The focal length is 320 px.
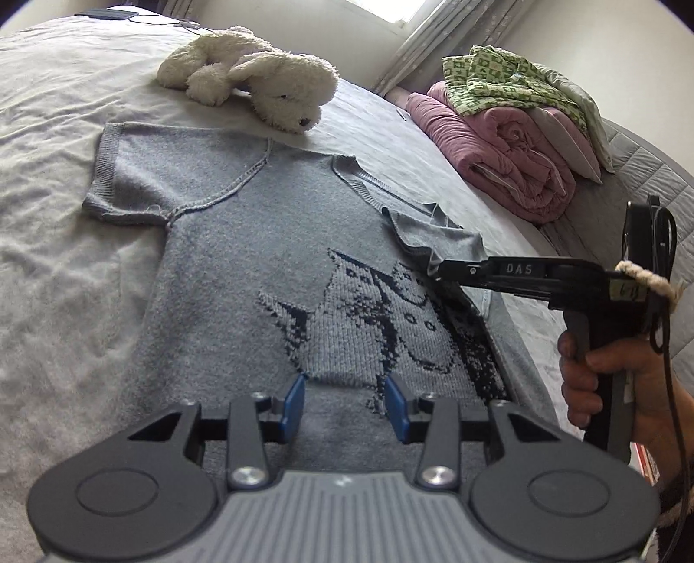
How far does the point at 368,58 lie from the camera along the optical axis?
180.8 centimetres

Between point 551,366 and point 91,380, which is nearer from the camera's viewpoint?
point 91,380

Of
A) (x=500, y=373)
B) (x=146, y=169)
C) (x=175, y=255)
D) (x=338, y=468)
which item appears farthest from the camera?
(x=500, y=373)

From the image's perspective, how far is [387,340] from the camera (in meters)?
0.23

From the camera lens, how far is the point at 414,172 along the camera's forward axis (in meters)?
0.58

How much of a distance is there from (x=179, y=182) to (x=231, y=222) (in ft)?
0.20

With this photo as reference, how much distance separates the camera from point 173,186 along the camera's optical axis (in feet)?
0.69

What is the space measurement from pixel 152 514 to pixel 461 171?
982mm

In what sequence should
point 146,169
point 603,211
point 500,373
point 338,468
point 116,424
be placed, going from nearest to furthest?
point 116,424, point 338,468, point 146,169, point 500,373, point 603,211

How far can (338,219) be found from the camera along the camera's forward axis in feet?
0.98

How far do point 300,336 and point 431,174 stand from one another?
60.7 cm

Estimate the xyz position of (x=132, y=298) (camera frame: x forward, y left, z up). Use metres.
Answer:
(0.146, 0.111, 0.004)

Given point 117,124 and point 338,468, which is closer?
point 338,468

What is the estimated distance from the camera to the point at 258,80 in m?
0.35

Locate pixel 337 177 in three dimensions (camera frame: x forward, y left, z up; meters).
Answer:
(0.366, 0.006, 0.152)

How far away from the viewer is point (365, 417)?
0.573 ft

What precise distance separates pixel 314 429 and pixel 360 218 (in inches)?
9.08

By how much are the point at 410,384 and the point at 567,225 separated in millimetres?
1133

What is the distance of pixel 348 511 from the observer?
4.8 centimetres

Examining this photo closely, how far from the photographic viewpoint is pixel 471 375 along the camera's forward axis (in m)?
0.25

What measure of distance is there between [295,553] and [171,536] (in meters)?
0.02

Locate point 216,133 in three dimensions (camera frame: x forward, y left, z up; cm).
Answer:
(29.3, 13.4, 18.4)

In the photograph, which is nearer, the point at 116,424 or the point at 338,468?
the point at 116,424
